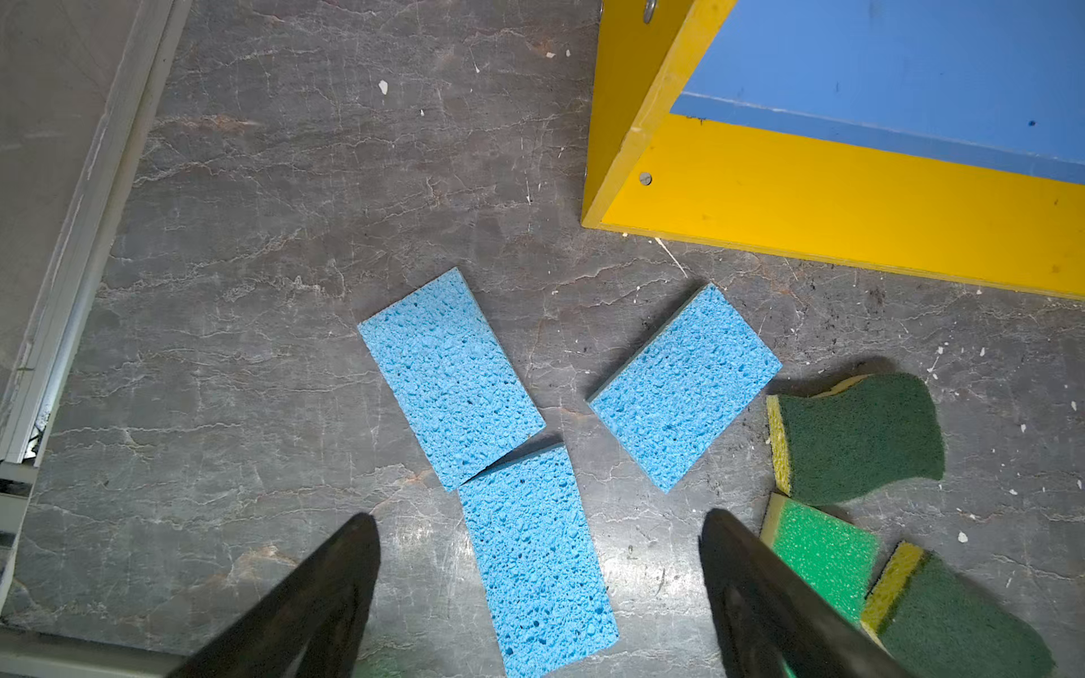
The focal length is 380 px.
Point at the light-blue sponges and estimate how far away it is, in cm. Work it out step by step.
Position in the image: (538, 558)
Opposite edges: (482, 580), (594, 548)
Size in the image = √((594 − 482)² + (580 − 548)²) = 116 px
True size ≈ 7.4 cm
Depth = focal length × true size / size in the image = 380 × 7.4 / 116 = 24.2 cm
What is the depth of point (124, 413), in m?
0.248
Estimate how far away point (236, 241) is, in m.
0.265
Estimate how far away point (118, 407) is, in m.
0.248
